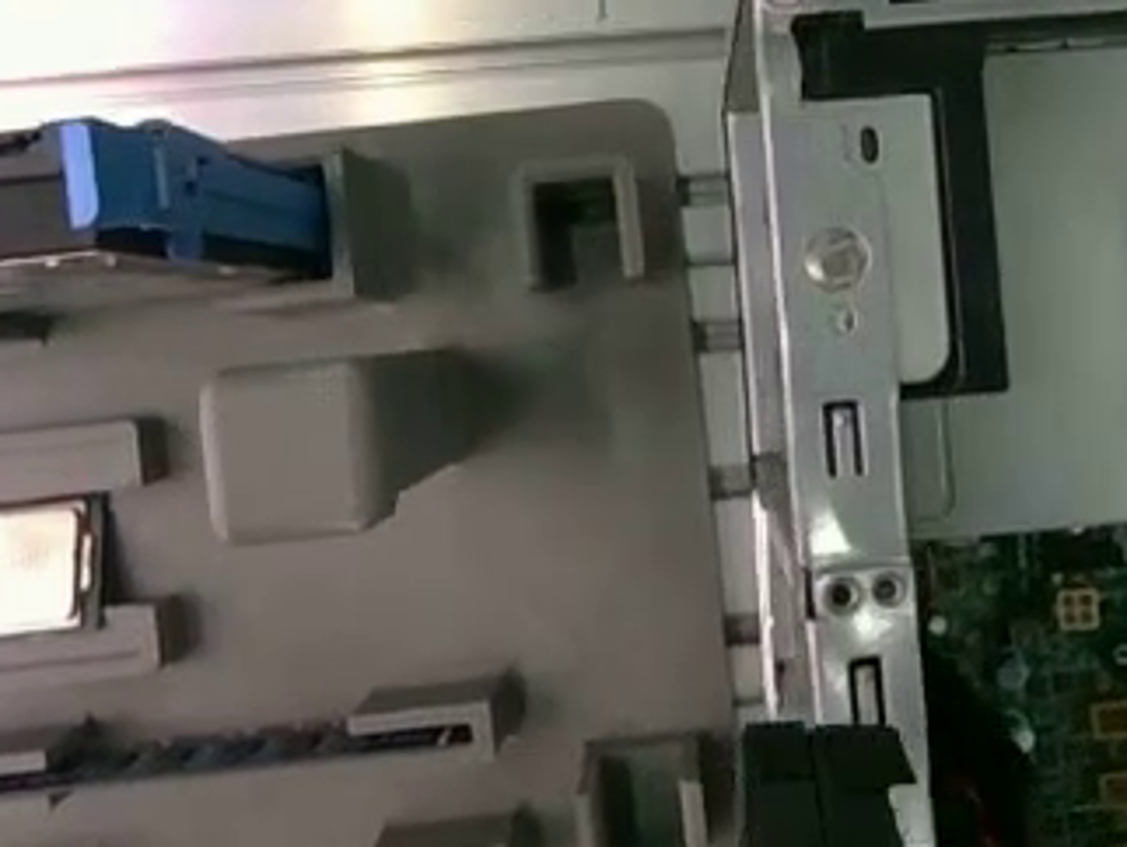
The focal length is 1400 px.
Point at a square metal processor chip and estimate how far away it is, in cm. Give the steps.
Location: (26, 554)
Endpoints: (26, 505), (26, 631)
Size in the image = 631 - 505 = 126 px
Actual size ~ 3.2 cm
Distance from the camera = focal length * actual size / size in the image = 1400 * 3.2 / 126 = 35.6 cm
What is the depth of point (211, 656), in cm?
36.3
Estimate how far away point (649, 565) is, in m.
0.369
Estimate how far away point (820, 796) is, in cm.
13.7
